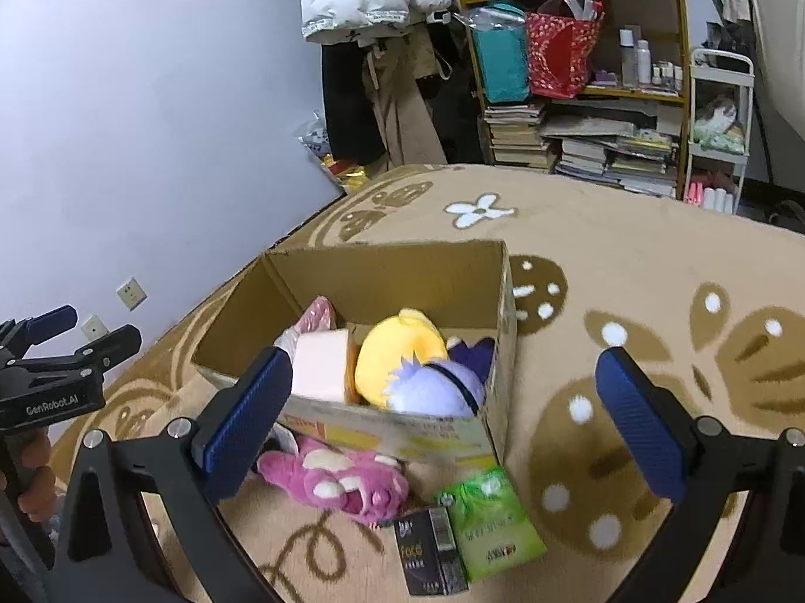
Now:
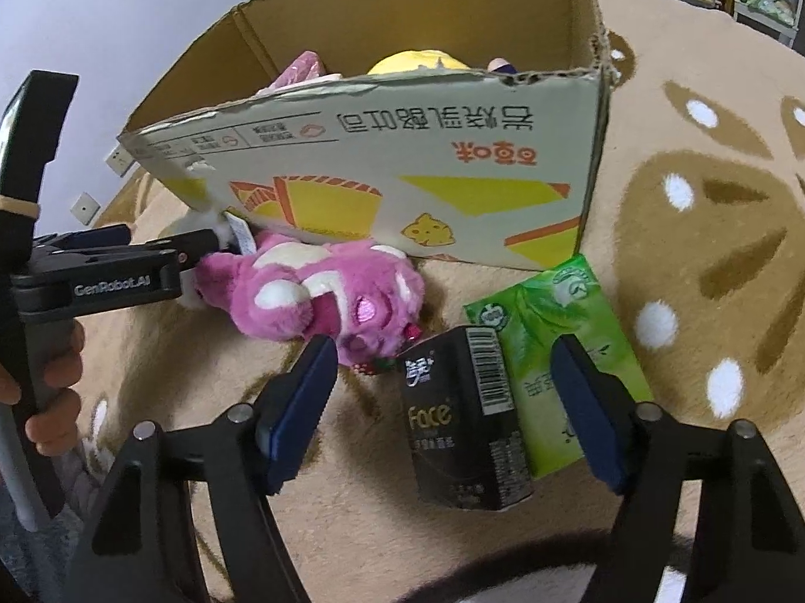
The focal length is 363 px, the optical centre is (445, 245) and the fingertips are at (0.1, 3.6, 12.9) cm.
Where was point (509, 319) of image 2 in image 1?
[456, 501]
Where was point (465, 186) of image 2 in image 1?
[427, 442]
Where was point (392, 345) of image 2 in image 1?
[391, 514]
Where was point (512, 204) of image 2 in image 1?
[454, 448]
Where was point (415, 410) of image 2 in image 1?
[404, 547]
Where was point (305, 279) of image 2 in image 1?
[340, 479]
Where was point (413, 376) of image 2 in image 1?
[402, 531]
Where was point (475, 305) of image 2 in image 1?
[438, 493]
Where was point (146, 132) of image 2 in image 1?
[216, 376]
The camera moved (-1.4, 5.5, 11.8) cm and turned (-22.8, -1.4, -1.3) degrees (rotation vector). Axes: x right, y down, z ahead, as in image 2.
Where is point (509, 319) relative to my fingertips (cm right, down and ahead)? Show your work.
Match in image 1: (456, 501)
Lens distortion: noticeable, but triangulation still works here
Corrected for the turn = (456, 501) rotated by (22.8, 1.4, 1.3) degrees = (459, 325)
Parallax in x = 459 - 509 = -50 px
Pixels from centre = 459 - 445 = 14 px
Depth = (focal length * move right - pixels from centre * move ahead) / parallax = (363 * (-1.4) - 14 * 11.8) / (-50) = (-508.2 - 165.2) / (-50) = -673.4 / (-50) = 13.5 cm
Right of the camera = (x - centre x) * depth / focal length = (509 - 445) * 13.5 / 363 = 2.4 cm
Down from the camera = (y - centre y) * depth / focal length = (319 - 245) * 13.5 / 363 = 2.8 cm
Offset = (right, down, depth) - fingertips = (2.4, 2.8, 13.5) - (0.1, 3.6, 12.9) = (2.3, -0.8, 0.6) cm
Would the fingertips close on that exact spot? maybe
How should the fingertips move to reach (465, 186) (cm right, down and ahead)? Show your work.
Match in image 1: (427, 442)
Lens distortion: too large to triangulate
Estimated depth ≈ 12.1 cm
Right of the camera = (x - centre x) * depth / focal length = (465 - 445) * 12.1 / 363 = 0.7 cm
Down from the camera = (y - centre y) * depth / focal length = (186 - 245) * 12.1 / 363 = -2.0 cm
Offset = (right, down, depth) - fingertips = (0.7, -2.0, 12.1) - (0.1, 3.6, 12.9) = (0.6, -5.6, -0.8) cm
Would the fingertips close on that exact spot? no
